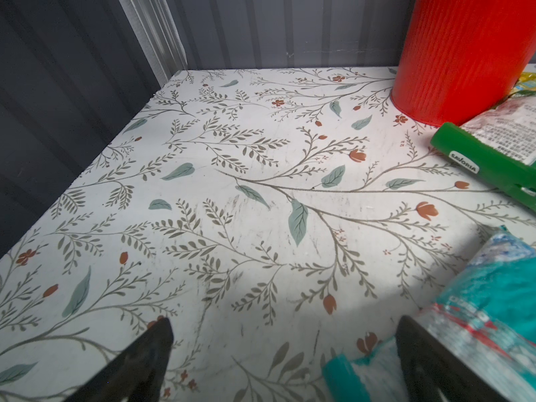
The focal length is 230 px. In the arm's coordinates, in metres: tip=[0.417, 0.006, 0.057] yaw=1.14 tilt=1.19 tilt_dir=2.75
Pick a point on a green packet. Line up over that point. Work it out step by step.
Green packet: at (532, 145)
Spot straight below the gripper: (289, 352)
Offset right in the image ≈ 0.184 m
Offset up in the image ≈ 0.111 m
Image right, in the arm's axes = (cos(yaw), sin(yaw)) = (cos(1.14), sin(1.14)) = (0.418, 0.909)
Image up, in the arm's axes = (-sin(yaw), cos(yaw)) = (-0.909, 0.418)
Move = offset right × image right + offset up × image up = 0.184 × (0.418, 0.909) + 0.111 × (-0.909, 0.418) = (-0.024, 0.214) m
Goal = tip + move = (0.417, 0.006) + (-0.024, 0.214) = (0.393, 0.220) m
Length of the move = √((-0.024)² + 0.214²) = 0.215 m
Already lined up (within 0.02 m)? 0.215 ≥ 0.02, so no
